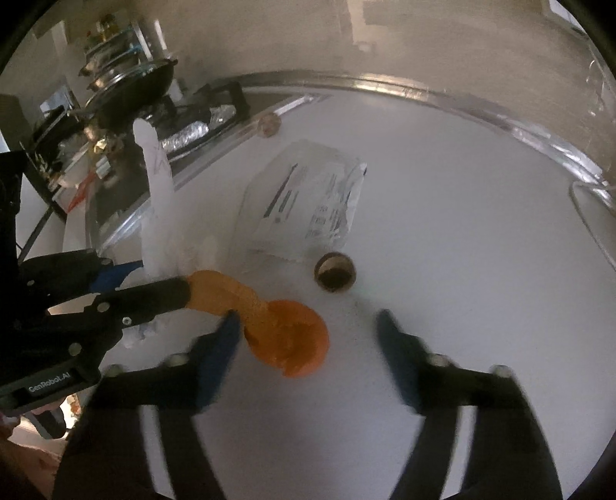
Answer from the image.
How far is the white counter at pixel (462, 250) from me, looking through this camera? 13.7 cm
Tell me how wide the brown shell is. 2.3 cm
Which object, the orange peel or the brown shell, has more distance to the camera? The brown shell
